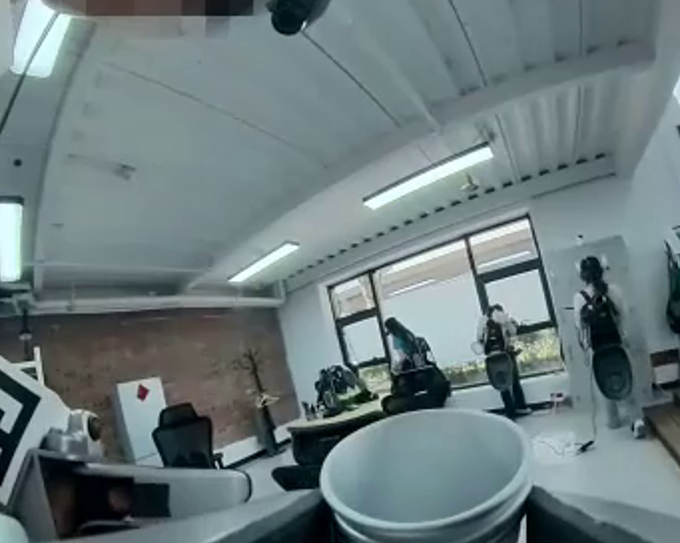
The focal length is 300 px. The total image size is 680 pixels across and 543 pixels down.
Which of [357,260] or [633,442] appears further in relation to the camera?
[357,260]

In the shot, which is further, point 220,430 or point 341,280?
point 341,280

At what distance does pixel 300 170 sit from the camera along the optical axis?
2.756m

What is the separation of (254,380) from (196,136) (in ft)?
12.778

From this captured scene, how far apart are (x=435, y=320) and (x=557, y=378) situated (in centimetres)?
193.8

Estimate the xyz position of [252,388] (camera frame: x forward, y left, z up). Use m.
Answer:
(4.819, 1.517, -1.847)

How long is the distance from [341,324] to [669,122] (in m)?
5.701

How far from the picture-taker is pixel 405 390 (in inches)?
71.13

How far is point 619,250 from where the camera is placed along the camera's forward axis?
228.4 cm

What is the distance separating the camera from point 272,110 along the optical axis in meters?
2.072

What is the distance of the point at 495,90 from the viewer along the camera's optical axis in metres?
1.902

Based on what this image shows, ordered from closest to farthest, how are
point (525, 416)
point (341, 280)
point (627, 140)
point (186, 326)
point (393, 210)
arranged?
point (627, 140) < point (525, 416) < point (393, 210) < point (186, 326) < point (341, 280)

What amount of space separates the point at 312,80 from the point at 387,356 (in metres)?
3.808

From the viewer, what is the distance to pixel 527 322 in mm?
3413

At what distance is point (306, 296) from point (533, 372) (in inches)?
153.94

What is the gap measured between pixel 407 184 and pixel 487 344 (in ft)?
6.721

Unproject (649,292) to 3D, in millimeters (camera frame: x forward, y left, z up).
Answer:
(2278, -3404, -20)

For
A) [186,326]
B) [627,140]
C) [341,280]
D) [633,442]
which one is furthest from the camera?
[341,280]

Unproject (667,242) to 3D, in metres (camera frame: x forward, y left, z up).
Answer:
(2.122, -3.435, 0.575)

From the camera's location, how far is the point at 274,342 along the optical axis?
18.057ft

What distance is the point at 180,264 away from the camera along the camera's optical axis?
12.482ft

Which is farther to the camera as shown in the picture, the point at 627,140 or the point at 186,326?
the point at 186,326

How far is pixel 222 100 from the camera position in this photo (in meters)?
1.901
